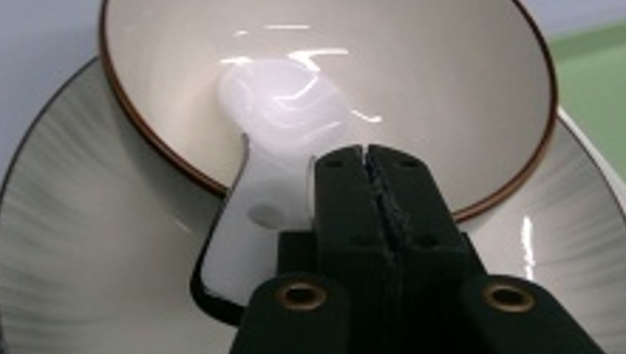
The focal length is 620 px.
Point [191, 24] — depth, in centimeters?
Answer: 18.0
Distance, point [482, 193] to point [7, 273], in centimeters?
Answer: 11.5
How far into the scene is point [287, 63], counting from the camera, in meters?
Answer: 0.199
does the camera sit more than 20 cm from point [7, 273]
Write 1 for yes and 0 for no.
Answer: 0
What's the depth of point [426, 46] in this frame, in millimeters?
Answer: 191
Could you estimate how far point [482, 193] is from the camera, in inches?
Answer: 5.8
